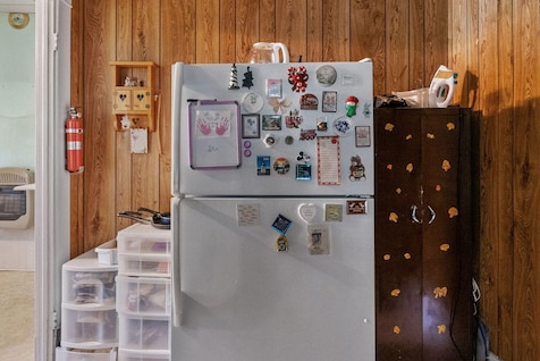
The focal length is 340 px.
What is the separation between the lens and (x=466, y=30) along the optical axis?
2.00 meters

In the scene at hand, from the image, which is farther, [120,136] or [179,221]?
[120,136]

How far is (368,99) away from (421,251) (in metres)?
0.95

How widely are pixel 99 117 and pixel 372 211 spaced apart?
1.79 m

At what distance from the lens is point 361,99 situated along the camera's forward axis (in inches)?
53.1

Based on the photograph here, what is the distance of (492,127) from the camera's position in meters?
1.79

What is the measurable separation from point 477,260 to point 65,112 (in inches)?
99.7

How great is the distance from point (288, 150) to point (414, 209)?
0.89 meters

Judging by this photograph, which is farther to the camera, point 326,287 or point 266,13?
point 266,13

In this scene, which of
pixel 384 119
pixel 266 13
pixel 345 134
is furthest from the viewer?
pixel 266 13

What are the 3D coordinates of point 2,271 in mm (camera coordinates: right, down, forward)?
(-2550, 866, 3313)

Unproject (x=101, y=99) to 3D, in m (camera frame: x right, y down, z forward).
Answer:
(-1.08, -0.52, 2.18)

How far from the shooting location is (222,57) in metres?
2.17

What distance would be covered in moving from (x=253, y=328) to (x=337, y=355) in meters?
0.36

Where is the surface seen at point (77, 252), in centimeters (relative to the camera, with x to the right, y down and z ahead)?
(-121, 45, 217)

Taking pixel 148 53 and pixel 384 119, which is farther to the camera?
pixel 148 53

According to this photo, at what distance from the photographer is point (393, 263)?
6.02 feet

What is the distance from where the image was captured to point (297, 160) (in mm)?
1355

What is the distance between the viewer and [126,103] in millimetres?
2107

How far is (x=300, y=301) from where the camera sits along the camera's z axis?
1.39 meters

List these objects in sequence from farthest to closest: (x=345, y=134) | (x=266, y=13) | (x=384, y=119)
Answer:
(x=266, y=13) > (x=384, y=119) > (x=345, y=134)

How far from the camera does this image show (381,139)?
182 centimetres

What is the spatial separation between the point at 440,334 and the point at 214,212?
1409mm
